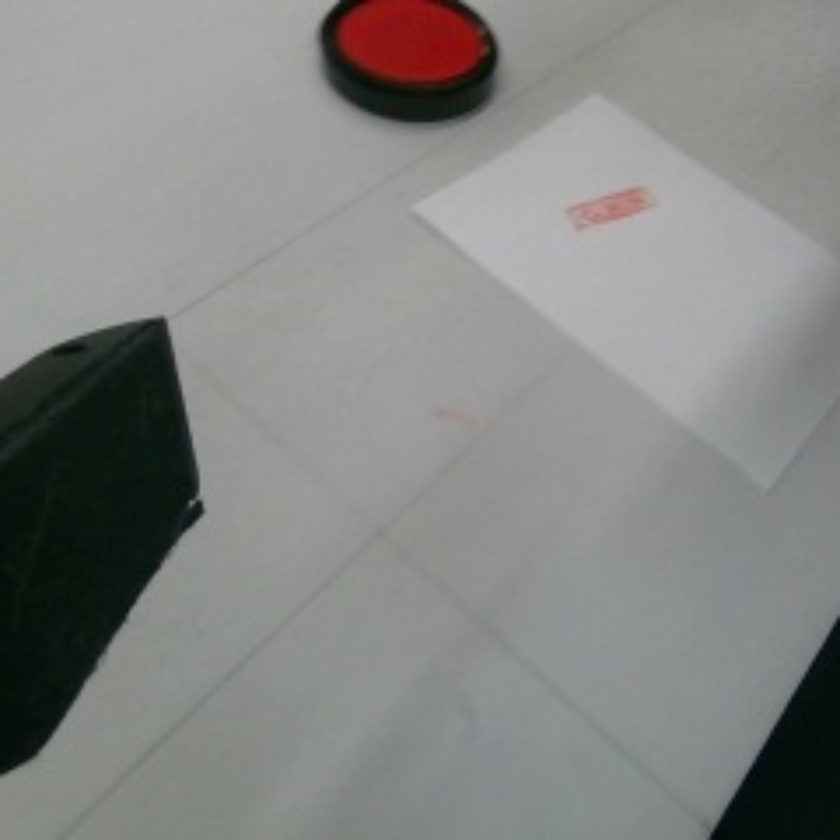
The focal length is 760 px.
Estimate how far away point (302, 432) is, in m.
0.21
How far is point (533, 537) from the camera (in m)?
0.21
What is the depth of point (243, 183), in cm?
25.7
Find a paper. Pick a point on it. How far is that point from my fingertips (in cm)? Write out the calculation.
Where the fingertips would meet: pixel (548, 387), depth ≈ 10.8 cm
Paper: pixel (677, 278), depth ≈ 26.6 cm
Ahead = object depth - fingertip depth = 26.6 - 10.8 = 15.8 cm
Right of the fingertips ≈ 5.2 cm
Down from the fingertips ≈ -4.5 cm
Total distance = √(ahead² + right² + down²) = √(15.8² + 5.2² + (-4.5)²) = 17.2 cm
